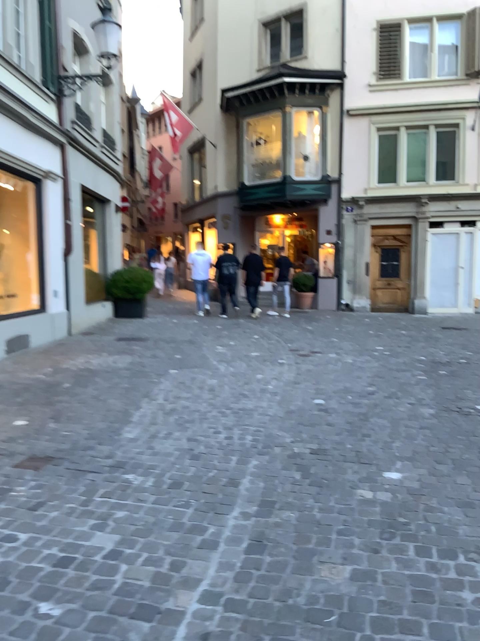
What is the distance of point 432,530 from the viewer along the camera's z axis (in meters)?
2.41

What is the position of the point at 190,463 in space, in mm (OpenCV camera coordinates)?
(-300, 918, 3270)

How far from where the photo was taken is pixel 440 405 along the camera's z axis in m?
4.45

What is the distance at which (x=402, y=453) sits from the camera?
11.1ft

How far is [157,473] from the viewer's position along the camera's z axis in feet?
10.2

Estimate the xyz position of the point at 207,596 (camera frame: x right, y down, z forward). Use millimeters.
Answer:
(-119, 1065, 2012)

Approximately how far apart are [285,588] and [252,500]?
738 millimetres

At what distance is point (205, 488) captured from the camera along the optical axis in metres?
2.92

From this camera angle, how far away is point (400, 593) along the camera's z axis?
1.99 m

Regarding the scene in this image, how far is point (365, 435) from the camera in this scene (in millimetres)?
3740

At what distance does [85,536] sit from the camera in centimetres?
241

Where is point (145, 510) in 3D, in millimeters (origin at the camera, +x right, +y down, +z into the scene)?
(-468, 980, 2652)

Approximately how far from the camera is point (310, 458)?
3.34m

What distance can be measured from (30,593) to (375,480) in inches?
71.9

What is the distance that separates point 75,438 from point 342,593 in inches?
88.7
